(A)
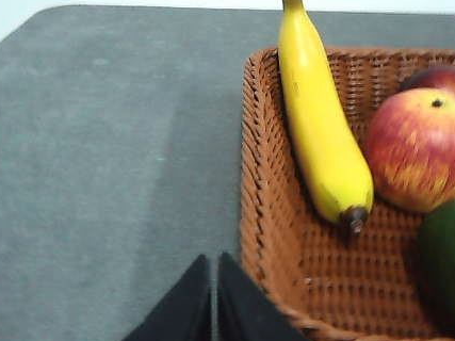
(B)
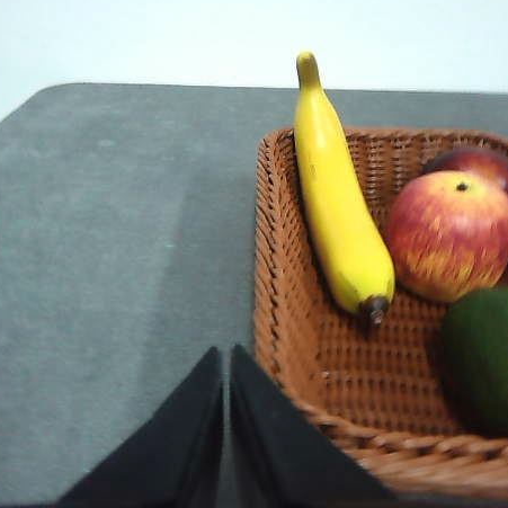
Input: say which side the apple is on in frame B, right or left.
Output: right
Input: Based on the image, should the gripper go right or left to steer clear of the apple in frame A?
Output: left
